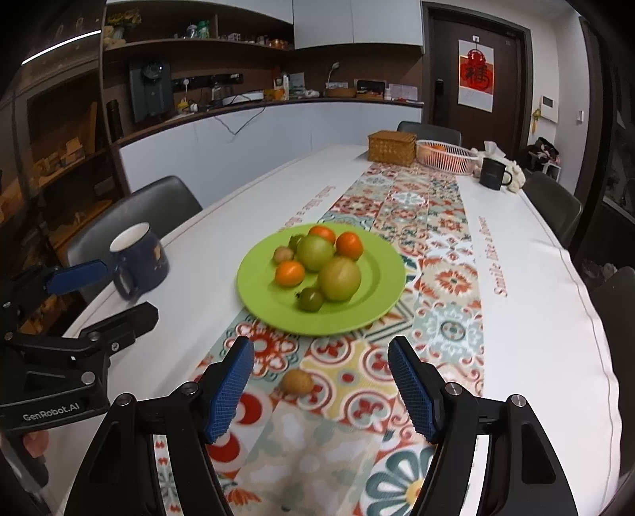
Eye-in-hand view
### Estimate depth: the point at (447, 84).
143.1 cm

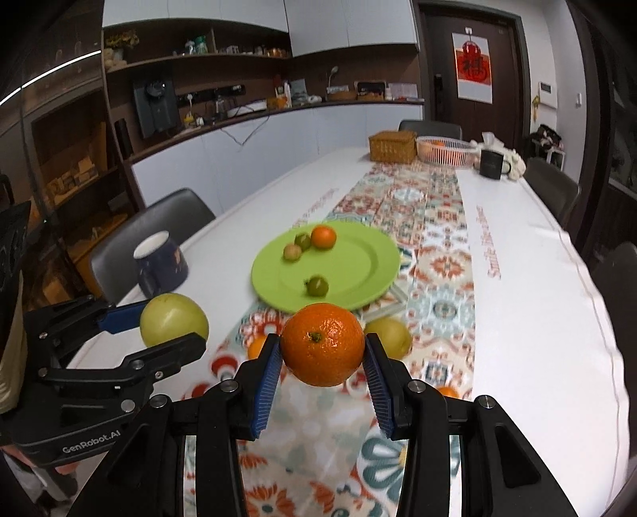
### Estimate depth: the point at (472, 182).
61.6 cm

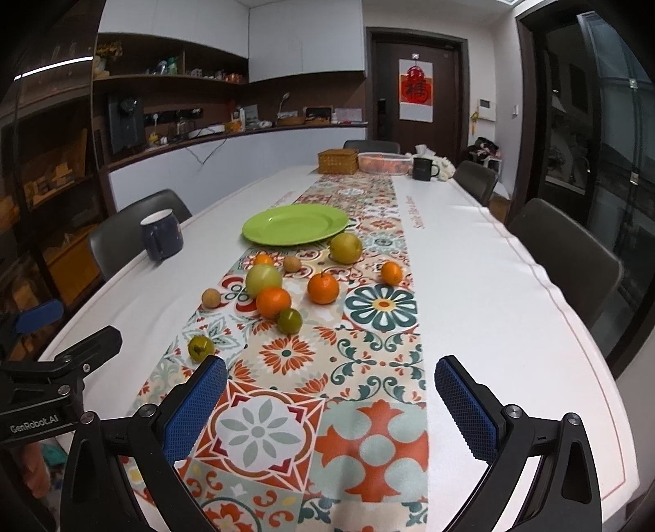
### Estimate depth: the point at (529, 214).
46.2 cm

